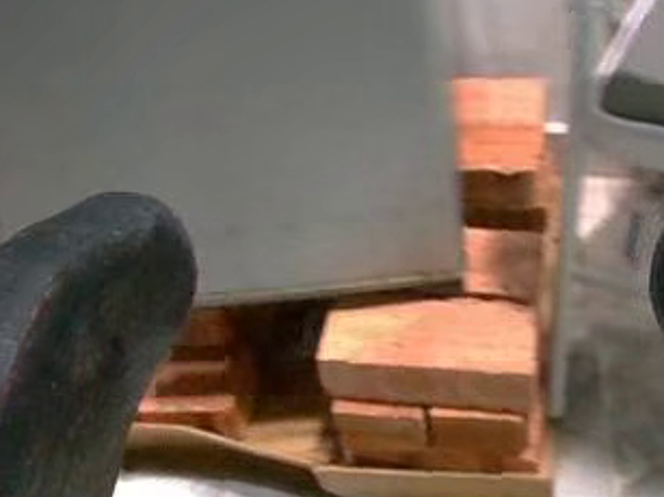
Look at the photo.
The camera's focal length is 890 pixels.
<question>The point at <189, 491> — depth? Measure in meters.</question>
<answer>0.963 m</answer>
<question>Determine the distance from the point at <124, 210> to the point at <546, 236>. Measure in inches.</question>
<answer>33.6 in</answer>
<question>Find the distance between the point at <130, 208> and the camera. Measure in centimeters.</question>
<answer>9.3 cm</answer>
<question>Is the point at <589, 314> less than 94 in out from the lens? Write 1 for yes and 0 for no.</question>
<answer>1</answer>
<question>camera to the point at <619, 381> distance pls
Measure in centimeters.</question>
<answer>93.8 cm</answer>
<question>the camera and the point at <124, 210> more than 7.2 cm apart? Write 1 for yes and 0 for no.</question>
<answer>1</answer>
